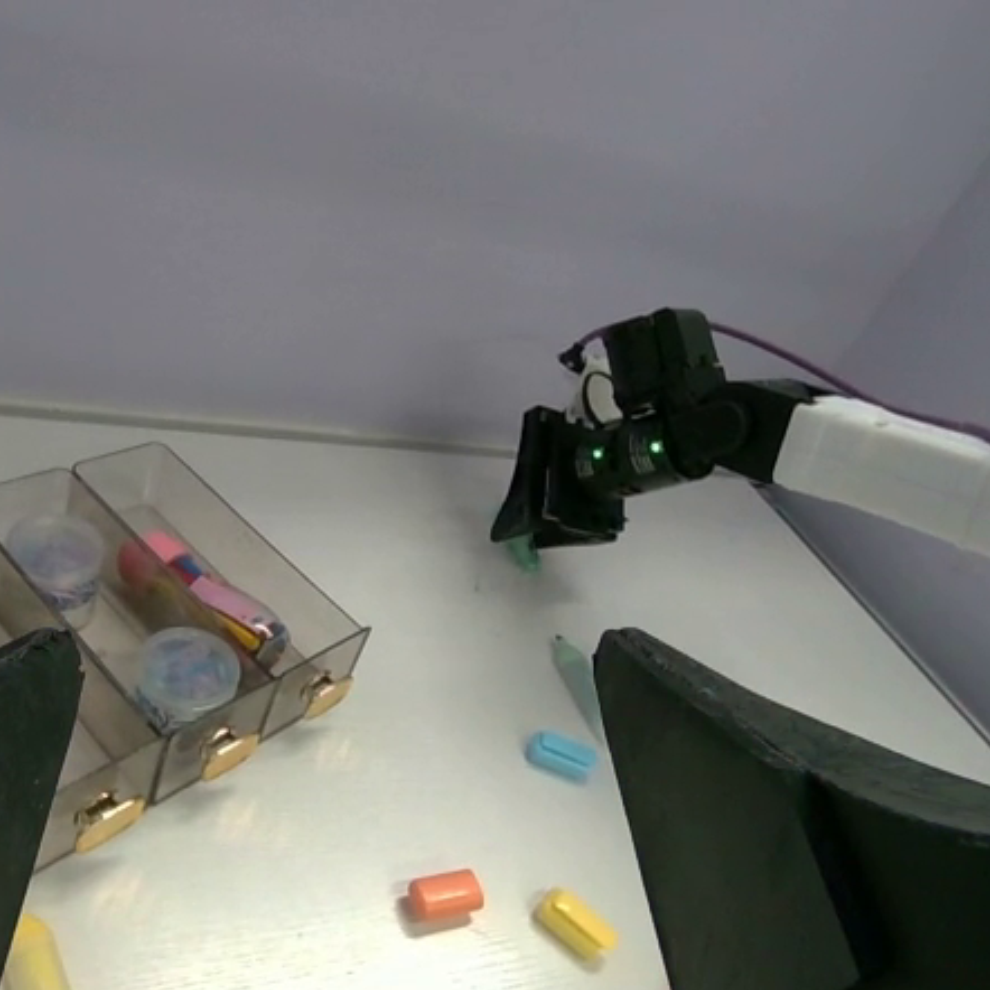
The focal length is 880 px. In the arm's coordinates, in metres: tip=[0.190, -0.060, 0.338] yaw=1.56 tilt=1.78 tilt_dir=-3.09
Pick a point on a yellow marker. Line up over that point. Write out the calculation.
Yellow marker: pixel (565, 917)
Where the gripper would land: below the picture
Gap right in the picture ≈ 0.219 m
Gap up in the picture ≈ 0.155 m
Picture right, in the arm's axes = (cos(yaw), sin(yaw)) = (cos(1.56), sin(1.56)) = (0.011, 1.000)
Picture up, in the arm's axes = (-sin(yaw), cos(yaw)) = (-1.000, 0.011)
Move = gap right × picture right + gap up × picture up = 0.219 × (0.011, 1.000) + 0.155 × (-1.000, 0.011) = (-0.153, 0.221) m
New position = tip + move = (0.190, -0.060) + (-0.153, 0.221) = (0.037, 0.161) m
Distance to move = √((-0.153)² + 0.221²) = 0.269 m
Lined up before moving (within 0.02 m)? 0.269 ≥ 0.02, so no
